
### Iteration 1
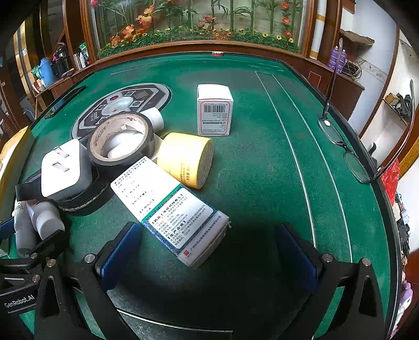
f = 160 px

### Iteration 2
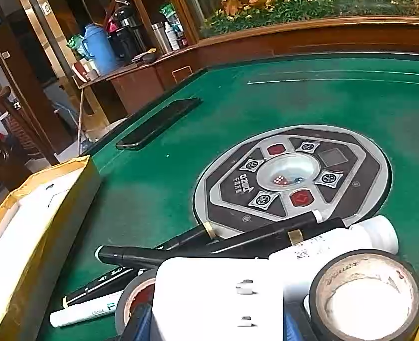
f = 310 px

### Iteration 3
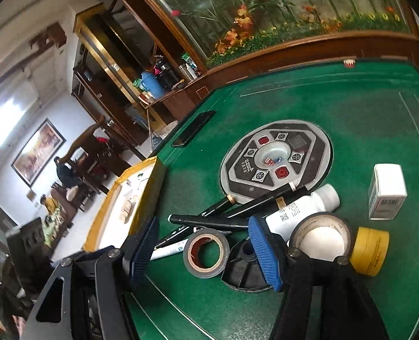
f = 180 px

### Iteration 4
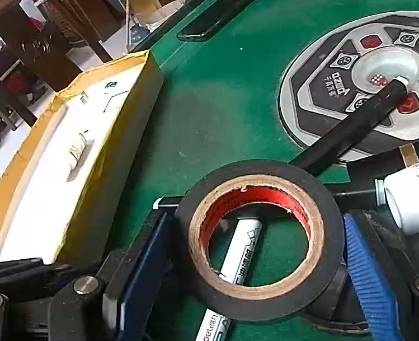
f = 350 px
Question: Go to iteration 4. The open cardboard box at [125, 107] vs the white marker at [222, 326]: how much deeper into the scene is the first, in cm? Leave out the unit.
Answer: 14.8

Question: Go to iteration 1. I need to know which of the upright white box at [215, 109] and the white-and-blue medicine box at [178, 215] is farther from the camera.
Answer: upright white box

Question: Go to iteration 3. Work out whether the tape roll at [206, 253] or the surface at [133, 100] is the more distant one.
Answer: surface at [133, 100]

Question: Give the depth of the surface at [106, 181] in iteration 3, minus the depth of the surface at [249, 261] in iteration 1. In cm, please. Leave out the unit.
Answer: 326.5

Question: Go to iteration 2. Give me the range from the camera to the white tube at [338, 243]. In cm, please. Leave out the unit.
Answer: 16.1

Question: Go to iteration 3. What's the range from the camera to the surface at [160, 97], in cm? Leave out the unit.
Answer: 171.6

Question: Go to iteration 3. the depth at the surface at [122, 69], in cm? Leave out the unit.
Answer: 173.9

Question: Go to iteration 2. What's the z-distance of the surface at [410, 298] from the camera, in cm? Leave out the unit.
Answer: 10.7

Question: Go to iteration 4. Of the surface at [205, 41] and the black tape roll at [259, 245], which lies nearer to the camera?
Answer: black tape roll at [259, 245]

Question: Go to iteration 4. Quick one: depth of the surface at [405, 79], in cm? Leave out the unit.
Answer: 22.2

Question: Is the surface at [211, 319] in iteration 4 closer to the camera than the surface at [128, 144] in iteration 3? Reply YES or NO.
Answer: YES

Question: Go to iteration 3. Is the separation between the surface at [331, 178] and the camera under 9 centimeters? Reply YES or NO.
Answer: NO

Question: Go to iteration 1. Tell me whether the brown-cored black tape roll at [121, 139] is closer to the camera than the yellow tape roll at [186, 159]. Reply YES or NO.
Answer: NO

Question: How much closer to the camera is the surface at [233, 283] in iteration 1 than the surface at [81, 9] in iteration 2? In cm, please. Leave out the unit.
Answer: 188.1

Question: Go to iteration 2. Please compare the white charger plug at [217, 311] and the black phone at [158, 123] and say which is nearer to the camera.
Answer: white charger plug

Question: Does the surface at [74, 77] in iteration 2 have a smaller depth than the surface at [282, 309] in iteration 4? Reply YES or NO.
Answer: NO

